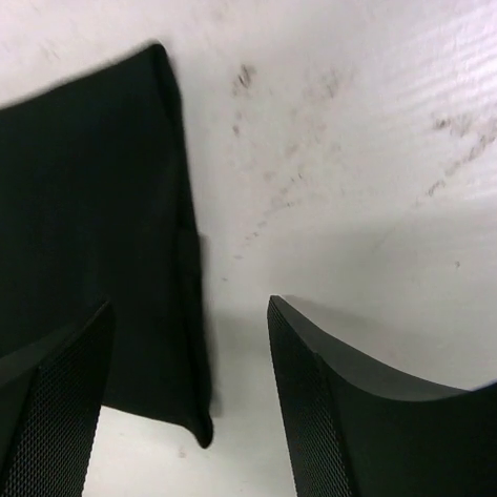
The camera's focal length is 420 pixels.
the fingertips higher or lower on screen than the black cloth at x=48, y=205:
Lower.
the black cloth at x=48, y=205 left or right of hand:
Left.
